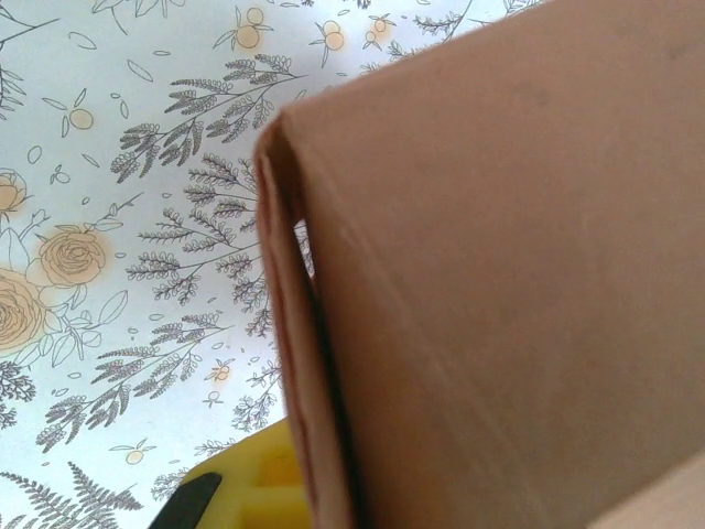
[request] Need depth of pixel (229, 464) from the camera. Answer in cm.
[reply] 6.8
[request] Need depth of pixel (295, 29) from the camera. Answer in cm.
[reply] 22.8
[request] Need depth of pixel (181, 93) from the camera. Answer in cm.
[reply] 21.2
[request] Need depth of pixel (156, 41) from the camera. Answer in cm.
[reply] 20.3
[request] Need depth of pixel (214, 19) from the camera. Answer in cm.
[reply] 21.1
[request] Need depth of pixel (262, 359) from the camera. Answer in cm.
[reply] 25.7
